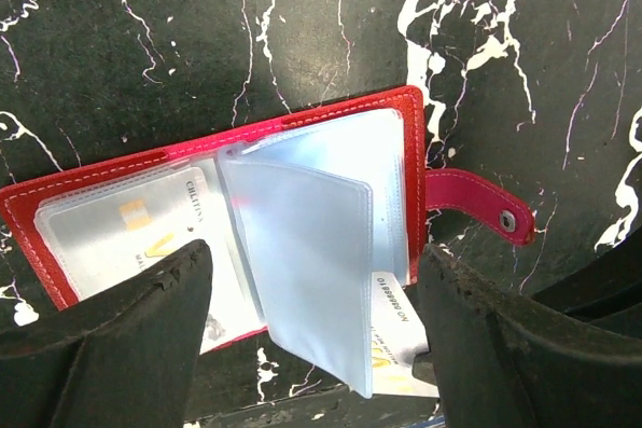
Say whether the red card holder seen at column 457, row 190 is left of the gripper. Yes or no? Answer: No.
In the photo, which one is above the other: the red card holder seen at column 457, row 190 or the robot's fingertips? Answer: In the photo, the red card holder seen at column 457, row 190 is above the robot's fingertips.
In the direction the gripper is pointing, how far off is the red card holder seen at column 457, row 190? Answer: Roughly 2.1in ahead of the tips.
